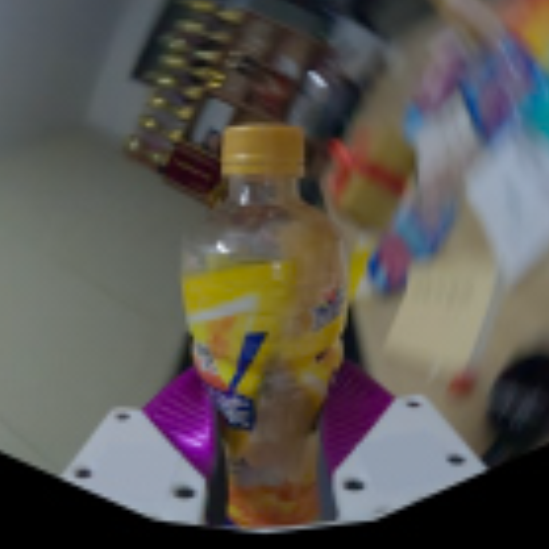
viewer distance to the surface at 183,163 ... 3.110 m
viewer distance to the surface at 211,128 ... 2.967 m
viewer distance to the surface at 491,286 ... 0.350 m
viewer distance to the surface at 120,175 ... 2.983 m
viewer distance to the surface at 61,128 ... 2.781 m
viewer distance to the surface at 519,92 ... 0.369 m
